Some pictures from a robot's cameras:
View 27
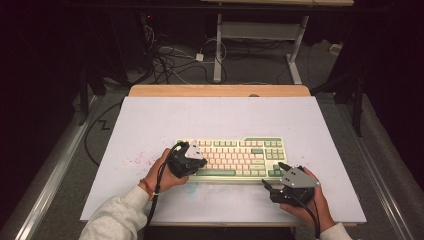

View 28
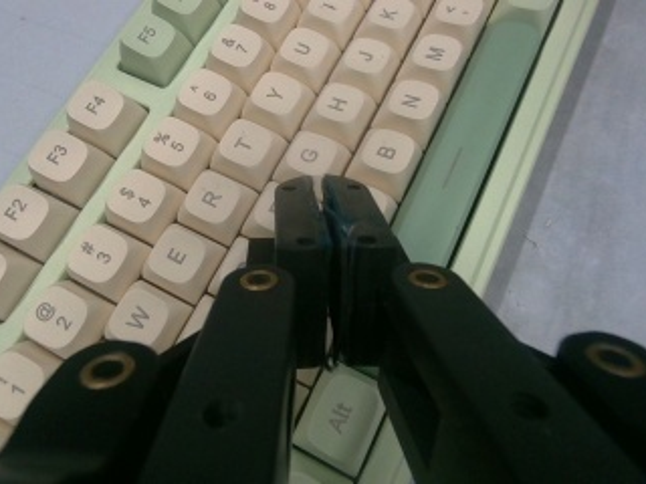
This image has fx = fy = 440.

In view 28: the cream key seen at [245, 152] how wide About 1.6 cm, judging by the image.
